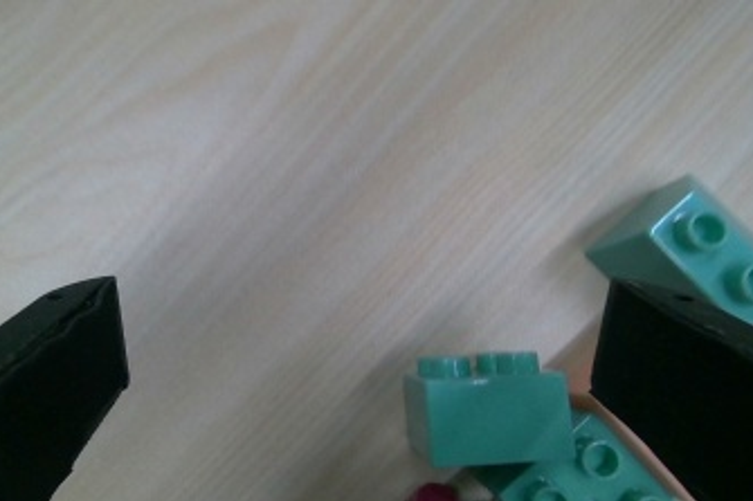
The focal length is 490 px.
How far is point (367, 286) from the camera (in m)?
0.144
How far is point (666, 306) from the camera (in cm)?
7.6
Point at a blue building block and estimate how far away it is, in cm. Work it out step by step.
Pixel: (491, 418)
Endpoints: (484, 356), (491, 463)
Size in pixels = sqrt((491 - 484)**2 + (463 - 356)**2) = 107 px
Actual size ~ 2.4 cm
Distance from the camera = focal length * actual size / size in pixels = 490 * 2.4 / 107 = 11.0 cm
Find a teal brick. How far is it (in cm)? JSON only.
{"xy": [592, 495], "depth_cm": 11.5}
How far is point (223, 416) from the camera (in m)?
0.140
